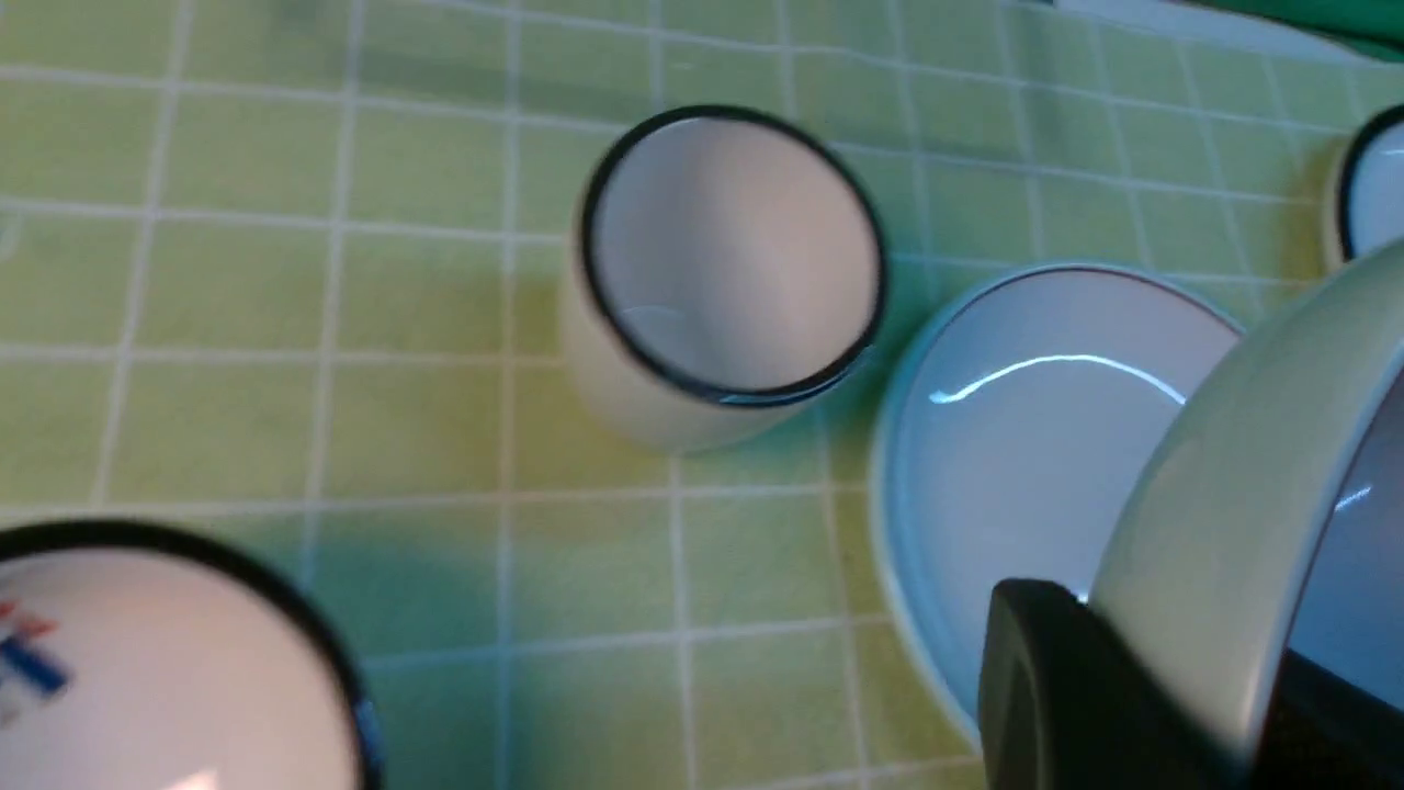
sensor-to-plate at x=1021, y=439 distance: 315 millimeters
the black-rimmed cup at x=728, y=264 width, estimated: 72 millimeters
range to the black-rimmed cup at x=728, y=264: 257 millimeters
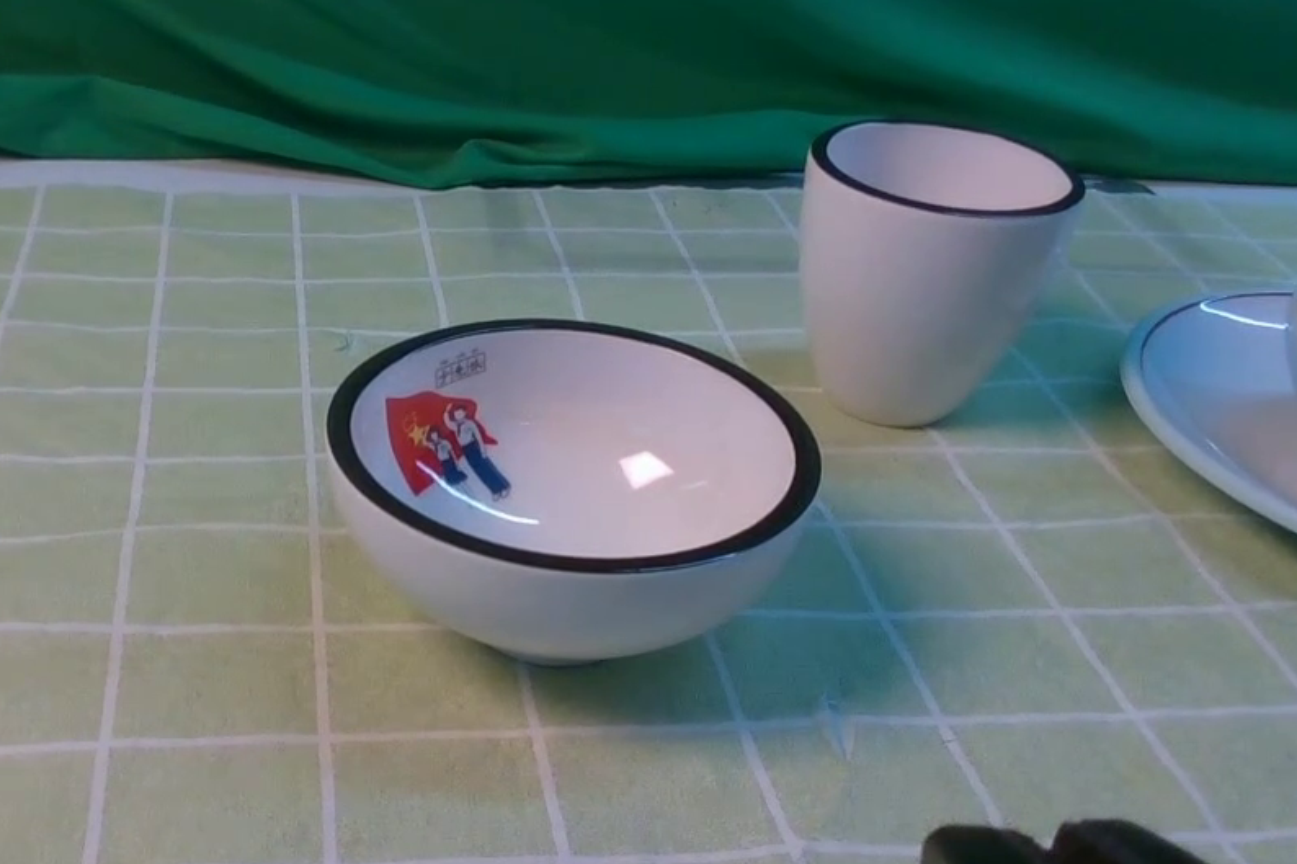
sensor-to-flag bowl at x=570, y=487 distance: 393 millimeters
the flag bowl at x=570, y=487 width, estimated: 107 millimeters
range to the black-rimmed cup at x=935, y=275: 418 millimeters
